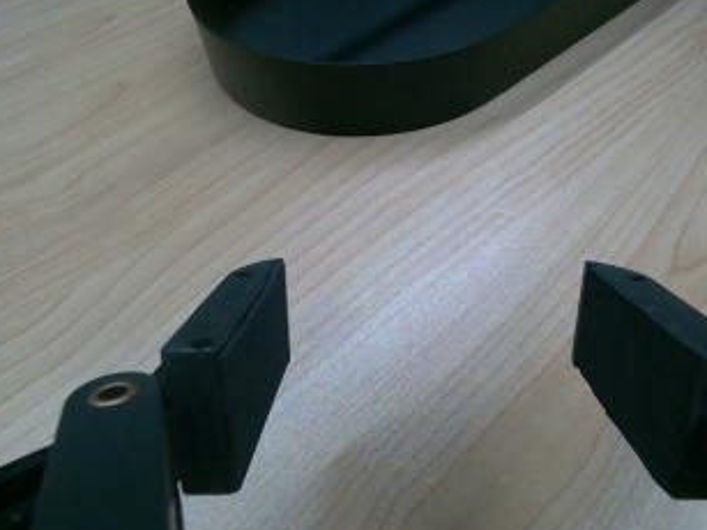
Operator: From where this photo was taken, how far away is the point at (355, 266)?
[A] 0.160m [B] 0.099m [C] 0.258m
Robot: [A]
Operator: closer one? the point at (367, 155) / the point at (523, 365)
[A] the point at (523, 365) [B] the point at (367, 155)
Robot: [A]
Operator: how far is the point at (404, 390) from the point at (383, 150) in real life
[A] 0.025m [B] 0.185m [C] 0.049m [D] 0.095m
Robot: [D]
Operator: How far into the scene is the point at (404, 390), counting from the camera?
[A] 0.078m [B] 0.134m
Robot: [B]
